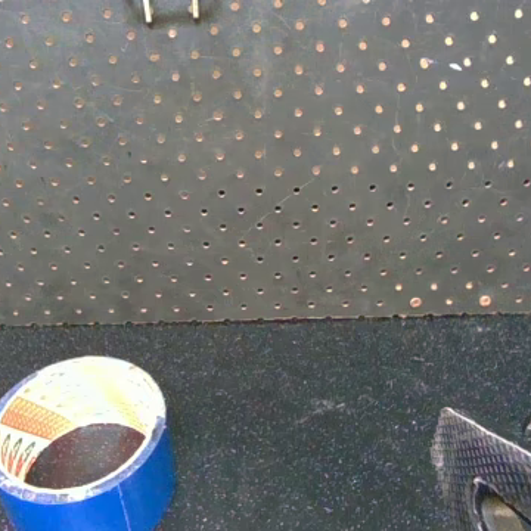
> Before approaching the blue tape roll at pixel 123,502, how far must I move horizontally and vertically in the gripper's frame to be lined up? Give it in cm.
left 4.1 cm; down 12.0 cm
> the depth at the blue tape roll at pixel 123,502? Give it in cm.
around 21.6 cm
